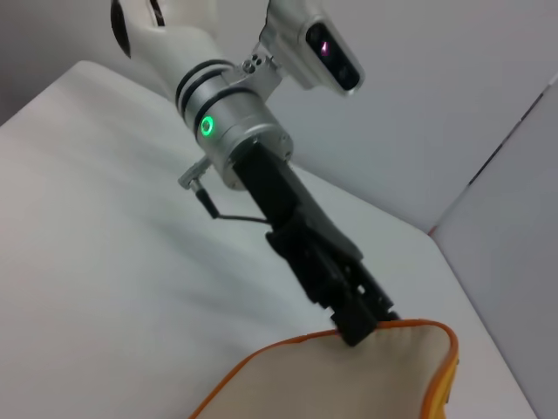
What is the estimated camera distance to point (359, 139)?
2.756 feet

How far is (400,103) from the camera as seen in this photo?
81.3cm

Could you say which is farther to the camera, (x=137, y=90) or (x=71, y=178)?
(x=137, y=90)

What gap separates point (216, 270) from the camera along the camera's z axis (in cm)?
46.4

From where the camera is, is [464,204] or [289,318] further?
[464,204]

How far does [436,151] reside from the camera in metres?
0.849

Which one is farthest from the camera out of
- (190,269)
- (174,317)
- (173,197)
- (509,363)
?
(509,363)

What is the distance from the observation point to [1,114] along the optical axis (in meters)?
0.780

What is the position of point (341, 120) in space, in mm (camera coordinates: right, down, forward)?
(88, -140, 826)

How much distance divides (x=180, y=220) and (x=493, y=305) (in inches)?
17.80

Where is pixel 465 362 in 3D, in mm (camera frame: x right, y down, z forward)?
(193, 163, 571)

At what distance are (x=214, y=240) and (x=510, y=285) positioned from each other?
421 mm

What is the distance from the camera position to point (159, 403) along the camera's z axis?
322 millimetres

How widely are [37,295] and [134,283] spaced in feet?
0.239

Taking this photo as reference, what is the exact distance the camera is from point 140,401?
31.7 cm

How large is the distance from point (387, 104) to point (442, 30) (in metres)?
0.127

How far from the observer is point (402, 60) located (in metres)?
0.783

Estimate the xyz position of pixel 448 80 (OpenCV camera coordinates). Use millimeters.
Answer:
(245, -194, 796)

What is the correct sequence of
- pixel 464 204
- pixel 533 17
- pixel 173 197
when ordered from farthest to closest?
pixel 464 204, pixel 533 17, pixel 173 197

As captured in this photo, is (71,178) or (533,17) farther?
(533,17)

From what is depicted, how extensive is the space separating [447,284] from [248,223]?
12.72 inches

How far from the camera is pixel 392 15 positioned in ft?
2.474

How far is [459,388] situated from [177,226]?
313 millimetres
